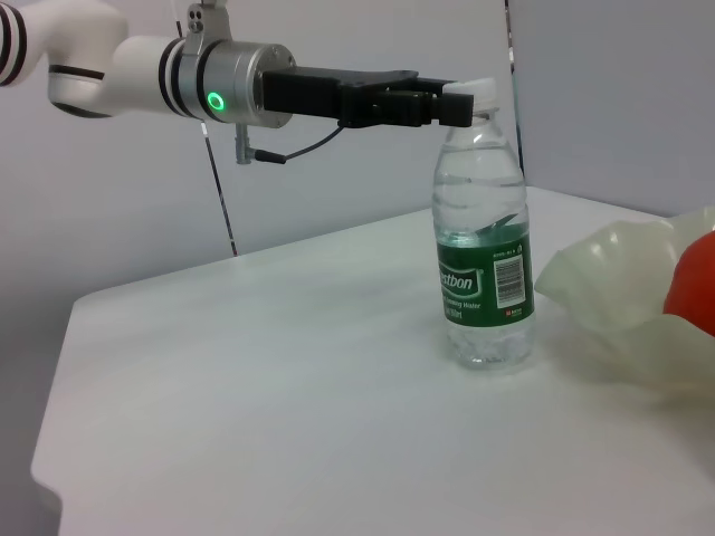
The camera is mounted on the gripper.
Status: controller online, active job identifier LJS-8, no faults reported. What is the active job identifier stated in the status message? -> The active job identifier is LJS-8.
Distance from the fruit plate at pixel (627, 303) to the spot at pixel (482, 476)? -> about 7.9in
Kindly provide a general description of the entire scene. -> A white and silver robot arm extends from the upper left, with its black gripper at the cap of a clear plastic water bottle bearing a green label. The bottle stands on a white table in front of a grey wall. To the right is a pale, wavy-edged dish with a red rounded object, both partly out of view.
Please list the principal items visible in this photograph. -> Robot arm with gripper, water bottle, pale dish, red rounded object, white table, grey wall
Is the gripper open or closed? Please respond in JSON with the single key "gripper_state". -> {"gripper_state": "closed"}
